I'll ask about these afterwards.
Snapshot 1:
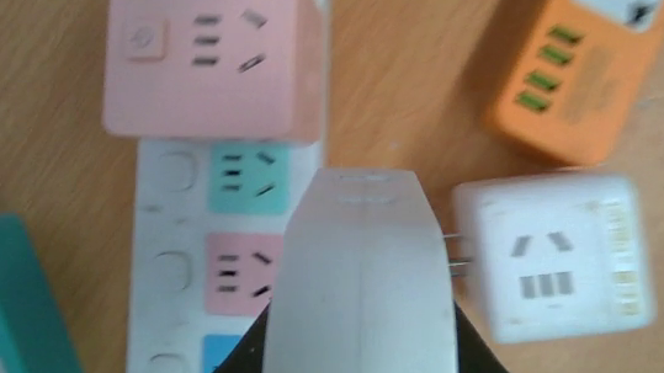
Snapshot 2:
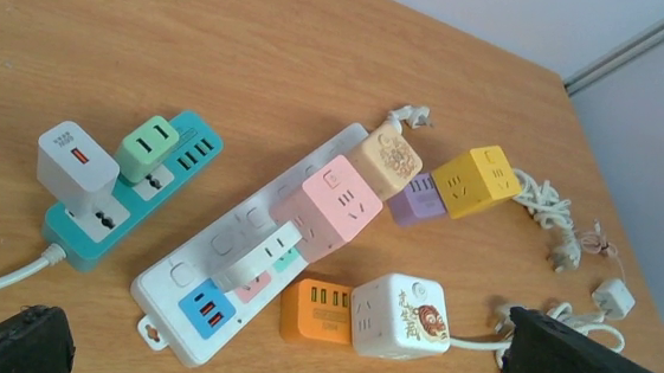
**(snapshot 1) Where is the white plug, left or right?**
right

